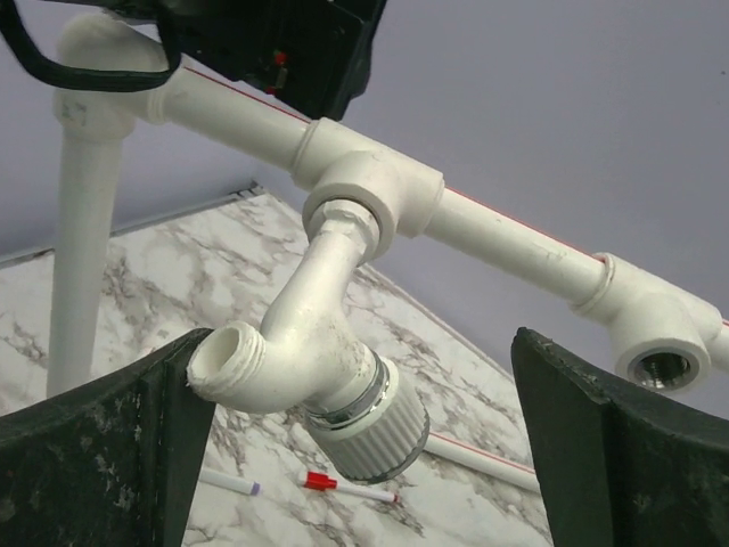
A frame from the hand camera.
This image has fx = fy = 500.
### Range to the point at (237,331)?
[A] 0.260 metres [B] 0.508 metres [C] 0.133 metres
C

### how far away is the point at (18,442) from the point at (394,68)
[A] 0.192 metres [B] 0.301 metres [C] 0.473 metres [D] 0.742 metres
D

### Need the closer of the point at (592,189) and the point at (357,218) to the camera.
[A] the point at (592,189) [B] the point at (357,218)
B

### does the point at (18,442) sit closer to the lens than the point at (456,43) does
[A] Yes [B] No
A

